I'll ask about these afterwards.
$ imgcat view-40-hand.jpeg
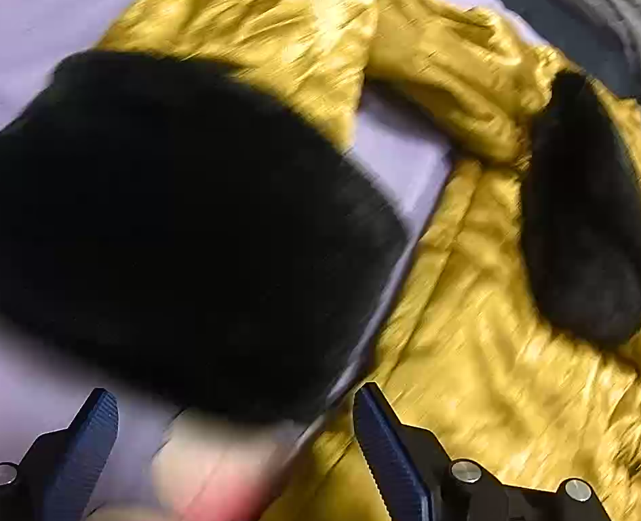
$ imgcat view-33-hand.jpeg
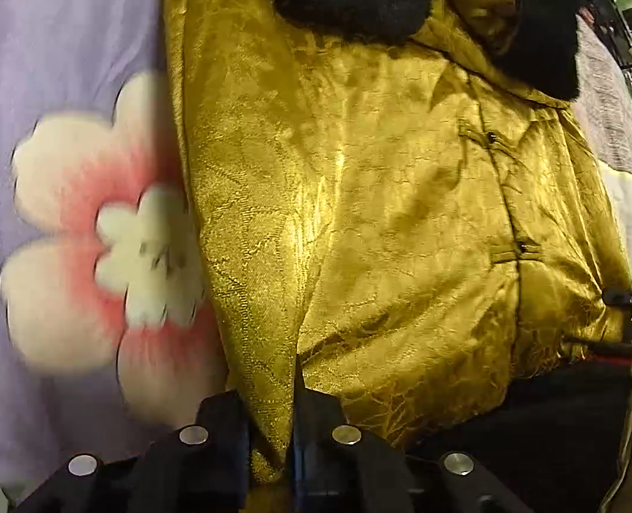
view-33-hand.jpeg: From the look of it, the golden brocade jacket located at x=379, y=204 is 18 centimetres from the camera.
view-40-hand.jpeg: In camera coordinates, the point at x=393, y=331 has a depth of 19 centimetres.
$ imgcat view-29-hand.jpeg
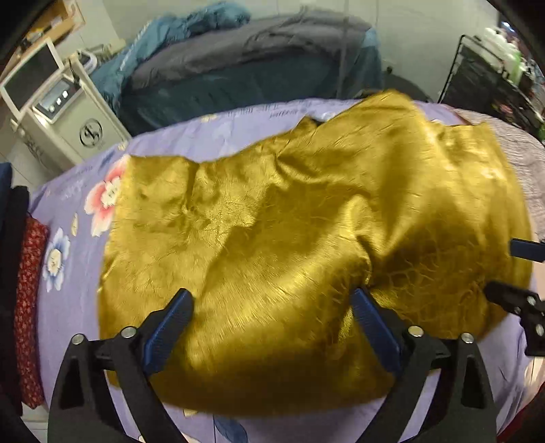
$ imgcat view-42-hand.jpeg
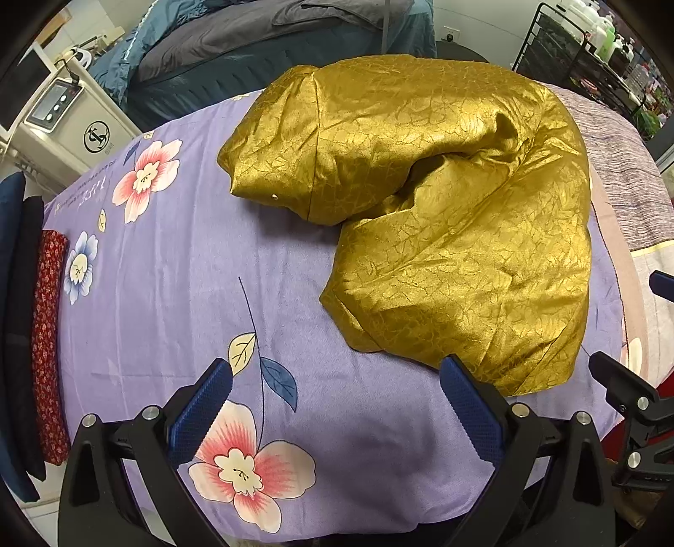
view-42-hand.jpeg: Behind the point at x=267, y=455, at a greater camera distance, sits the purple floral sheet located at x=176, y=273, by 6 centimetres.
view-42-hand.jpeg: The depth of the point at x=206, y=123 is 35 centimetres.
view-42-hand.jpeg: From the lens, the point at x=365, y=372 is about 26 centimetres away.
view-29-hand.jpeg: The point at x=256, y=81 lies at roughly 67 centimetres from the camera.
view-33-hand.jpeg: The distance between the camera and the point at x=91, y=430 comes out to 12 centimetres.
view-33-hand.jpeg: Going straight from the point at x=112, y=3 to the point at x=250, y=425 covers 19 centimetres.
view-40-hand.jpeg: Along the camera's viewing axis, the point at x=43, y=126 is 12 centimetres out.
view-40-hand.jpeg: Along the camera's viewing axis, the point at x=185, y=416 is 16 centimetres out.
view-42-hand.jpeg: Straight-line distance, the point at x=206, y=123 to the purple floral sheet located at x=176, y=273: 28 centimetres.
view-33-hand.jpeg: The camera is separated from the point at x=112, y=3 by 13 centimetres.
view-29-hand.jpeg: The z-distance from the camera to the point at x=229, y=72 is 65 centimetres.
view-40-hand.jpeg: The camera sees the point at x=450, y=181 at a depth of 25 centimetres.
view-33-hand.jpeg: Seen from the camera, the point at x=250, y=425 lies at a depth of 9 centimetres.
